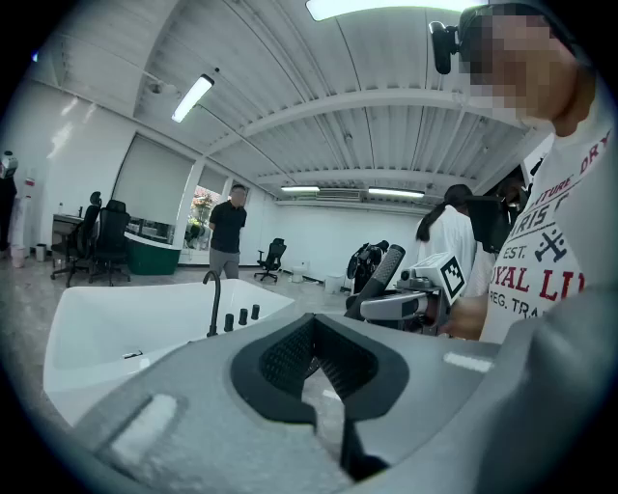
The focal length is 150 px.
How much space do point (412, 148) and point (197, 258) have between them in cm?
499.6

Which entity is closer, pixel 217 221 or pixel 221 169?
pixel 217 221

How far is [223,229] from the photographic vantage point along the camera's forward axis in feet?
5.29

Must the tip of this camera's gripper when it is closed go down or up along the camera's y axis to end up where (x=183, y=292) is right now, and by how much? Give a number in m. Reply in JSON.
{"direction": "down", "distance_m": 0.327}

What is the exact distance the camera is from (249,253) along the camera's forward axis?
453.0 centimetres

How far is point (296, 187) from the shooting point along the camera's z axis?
365.0 cm

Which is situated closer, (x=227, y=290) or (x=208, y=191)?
(x=227, y=290)

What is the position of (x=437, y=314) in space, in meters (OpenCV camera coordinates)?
(0.189, 0.106, 0.161)

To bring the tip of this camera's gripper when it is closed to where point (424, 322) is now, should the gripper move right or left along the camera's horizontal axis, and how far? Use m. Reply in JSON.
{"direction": "right", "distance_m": 0.171}

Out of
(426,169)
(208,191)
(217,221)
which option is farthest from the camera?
(208,191)

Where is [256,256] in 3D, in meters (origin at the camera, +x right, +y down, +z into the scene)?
(-1.837, 0.457, 4.774)

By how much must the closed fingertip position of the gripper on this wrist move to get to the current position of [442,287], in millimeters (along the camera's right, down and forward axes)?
(187, 12, 55)

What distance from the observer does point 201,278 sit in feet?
8.37

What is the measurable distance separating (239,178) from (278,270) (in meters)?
3.33

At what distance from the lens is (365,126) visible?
1.67 metres

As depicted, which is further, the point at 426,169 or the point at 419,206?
the point at 419,206

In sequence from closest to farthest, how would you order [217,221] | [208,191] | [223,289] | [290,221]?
1. [223,289]
2. [217,221]
3. [208,191]
4. [290,221]

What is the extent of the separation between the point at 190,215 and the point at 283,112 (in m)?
3.07

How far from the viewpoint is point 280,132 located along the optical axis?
6.950 feet

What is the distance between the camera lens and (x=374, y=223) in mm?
3982

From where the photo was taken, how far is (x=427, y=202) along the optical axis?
3.24m

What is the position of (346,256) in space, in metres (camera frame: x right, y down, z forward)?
(1.071, 0.397, 4.227)

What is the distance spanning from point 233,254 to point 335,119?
7.606 feet

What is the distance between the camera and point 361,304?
7.25 inches

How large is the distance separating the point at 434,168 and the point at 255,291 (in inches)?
135.25

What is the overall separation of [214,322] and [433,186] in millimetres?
3385

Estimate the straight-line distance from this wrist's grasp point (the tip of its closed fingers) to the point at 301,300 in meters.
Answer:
2.99
